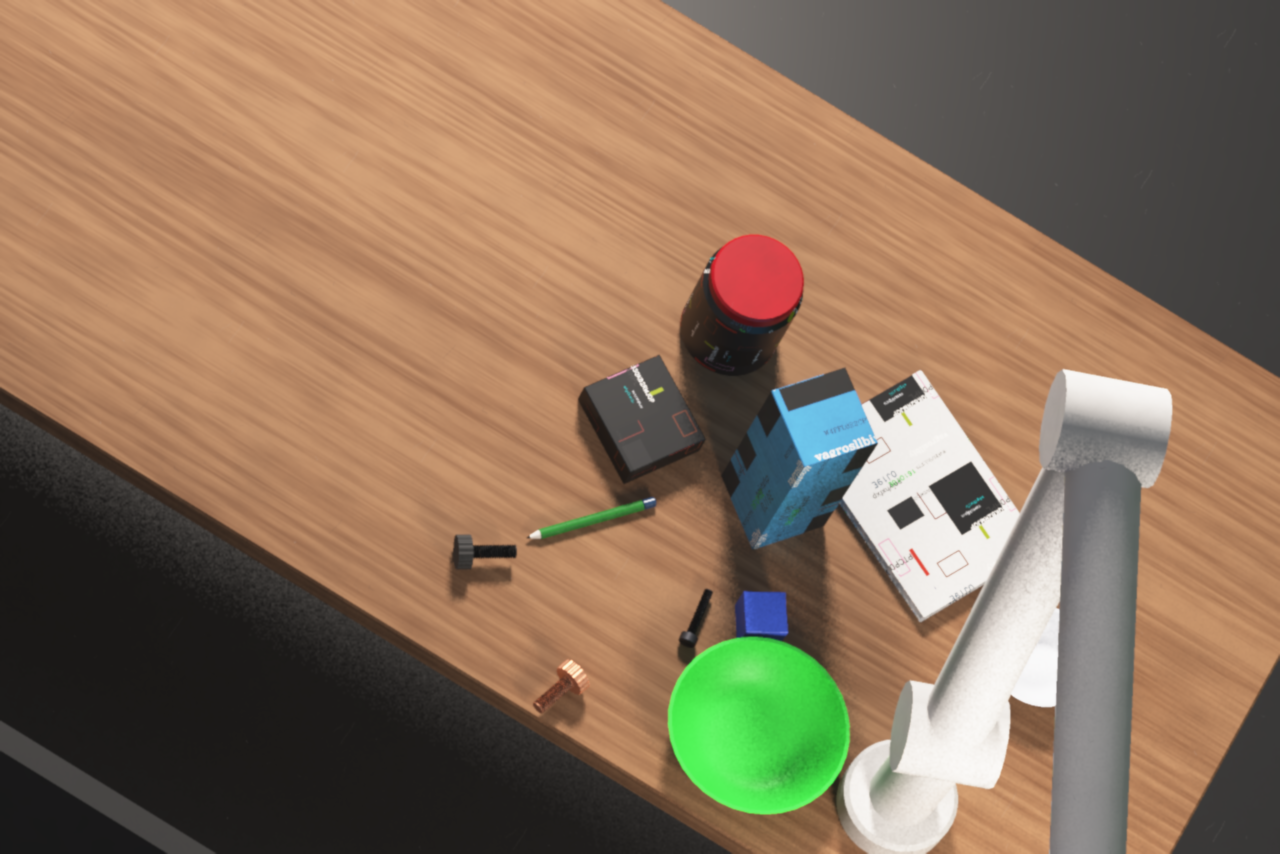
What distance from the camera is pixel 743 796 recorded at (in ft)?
14.720

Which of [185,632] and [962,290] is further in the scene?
[185,632]

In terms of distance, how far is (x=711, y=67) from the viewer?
4.736m

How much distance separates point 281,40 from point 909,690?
32.04 inches

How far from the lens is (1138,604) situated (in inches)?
182.37

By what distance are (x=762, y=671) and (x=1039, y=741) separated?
0.242 meters

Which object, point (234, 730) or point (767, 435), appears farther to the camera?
point (234, 730)

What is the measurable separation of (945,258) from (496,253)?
0.391 metres

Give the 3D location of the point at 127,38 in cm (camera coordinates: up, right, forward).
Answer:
(32.8, -43.2, 463.8)

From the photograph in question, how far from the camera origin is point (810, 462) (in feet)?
14.450

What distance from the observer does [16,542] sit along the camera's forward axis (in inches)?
200.87

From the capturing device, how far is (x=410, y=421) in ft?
14.971

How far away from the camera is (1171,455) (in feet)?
15.381

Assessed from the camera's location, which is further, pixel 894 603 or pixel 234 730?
pixel 234 730

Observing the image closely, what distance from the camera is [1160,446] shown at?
3.969 metres

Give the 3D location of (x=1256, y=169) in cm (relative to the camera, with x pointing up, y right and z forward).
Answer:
(25.7, 61.6, 549.7)

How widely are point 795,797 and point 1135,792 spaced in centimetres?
29.7
